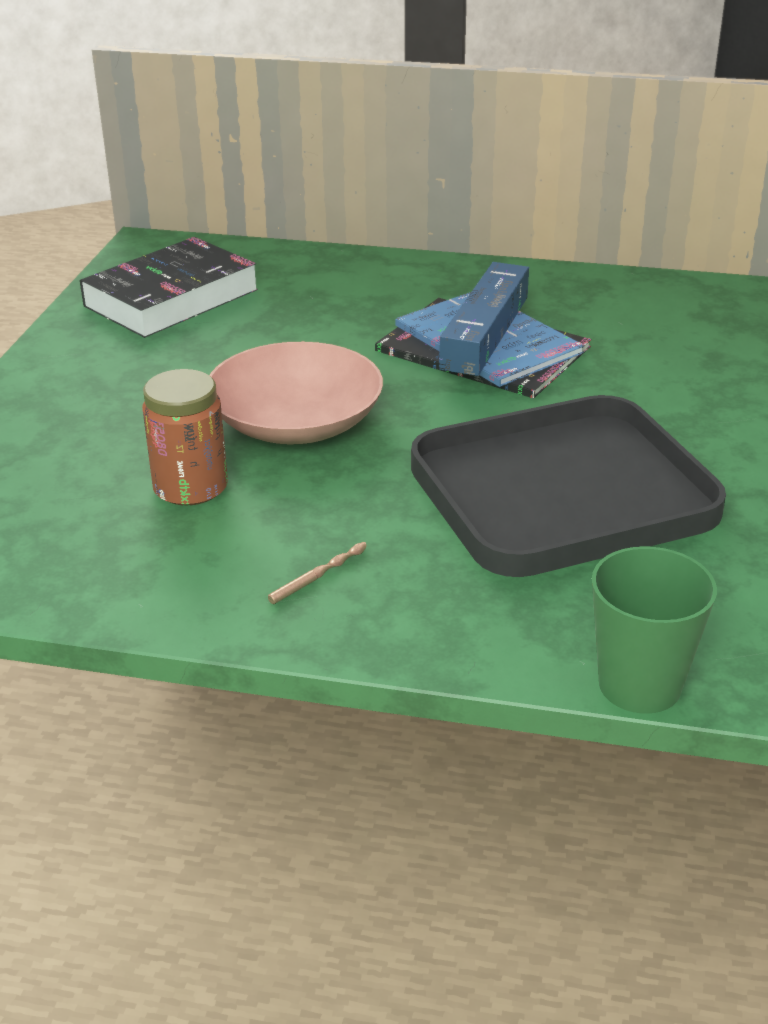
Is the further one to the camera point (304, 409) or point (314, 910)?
point (314, 910)

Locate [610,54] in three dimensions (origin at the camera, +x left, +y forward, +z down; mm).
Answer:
(-735, 4270, -1485)

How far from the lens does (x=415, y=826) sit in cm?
191.5

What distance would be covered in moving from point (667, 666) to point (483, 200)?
0.867m

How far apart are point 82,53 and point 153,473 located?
2.788 m

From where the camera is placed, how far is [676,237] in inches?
64.78

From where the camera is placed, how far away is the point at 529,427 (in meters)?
1.345

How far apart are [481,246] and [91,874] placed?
3.340ft

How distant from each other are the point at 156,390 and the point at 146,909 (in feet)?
2.935

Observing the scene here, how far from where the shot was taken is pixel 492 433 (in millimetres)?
1332

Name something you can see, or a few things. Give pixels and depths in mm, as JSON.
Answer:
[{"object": "box", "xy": [483, 319], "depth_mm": 1427}, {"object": "bowl", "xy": [296, 391], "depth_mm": 1410}]

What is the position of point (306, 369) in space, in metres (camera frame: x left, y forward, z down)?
(0.084, 1.419, -0.154)

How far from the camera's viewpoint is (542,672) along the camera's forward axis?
1.049 m

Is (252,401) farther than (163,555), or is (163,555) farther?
(252,401)

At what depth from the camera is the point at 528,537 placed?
46.99 inches

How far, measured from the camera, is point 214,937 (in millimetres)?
1759

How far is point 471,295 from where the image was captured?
1.476 metres

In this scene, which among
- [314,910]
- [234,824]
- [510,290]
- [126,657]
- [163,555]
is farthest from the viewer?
[234,824]
